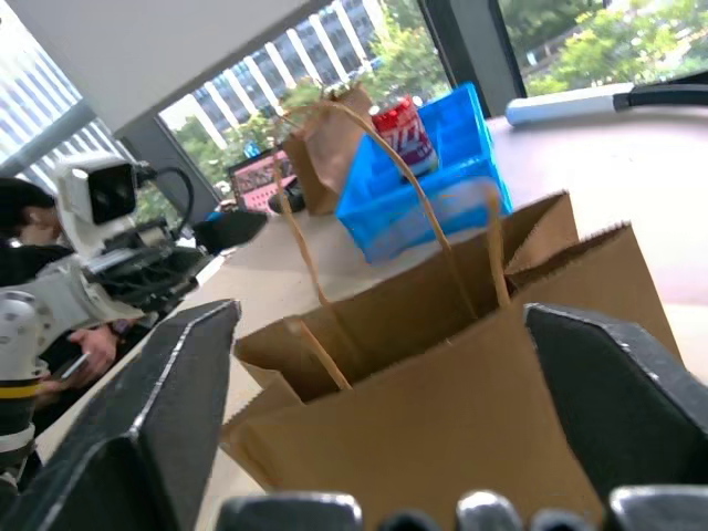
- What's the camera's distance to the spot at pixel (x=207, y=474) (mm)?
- From where the picture was taken, the spot at pixel (x=207, y=474) is about 76 mm away.
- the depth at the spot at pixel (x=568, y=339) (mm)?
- The distance from the camera to the spot at pixel (x=568, y=339) is 87 mm.
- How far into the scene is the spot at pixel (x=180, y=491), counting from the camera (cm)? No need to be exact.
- The depth of the spot at pixel (x=180, y=491) is 6 cm.
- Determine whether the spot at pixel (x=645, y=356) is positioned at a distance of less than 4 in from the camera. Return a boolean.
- True
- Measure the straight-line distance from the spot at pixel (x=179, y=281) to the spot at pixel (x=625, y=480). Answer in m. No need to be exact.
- As the crow flies, the spot at pixel (x=179, y=281) to the spot at pixel (x=625, y=480) is 0.27 m.
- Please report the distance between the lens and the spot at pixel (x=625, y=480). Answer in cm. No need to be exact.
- Measured from the camera, the spot at pixel (x=625, y=480) is 7 cm away.
